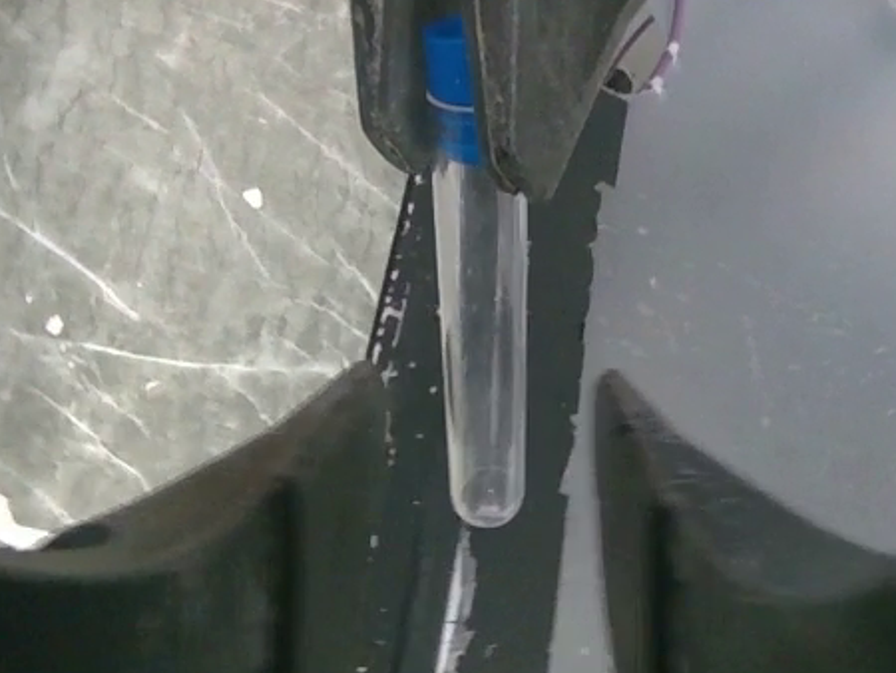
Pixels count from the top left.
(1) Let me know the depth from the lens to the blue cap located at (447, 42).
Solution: 9.6 cm
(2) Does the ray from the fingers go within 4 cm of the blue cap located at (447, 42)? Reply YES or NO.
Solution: NO
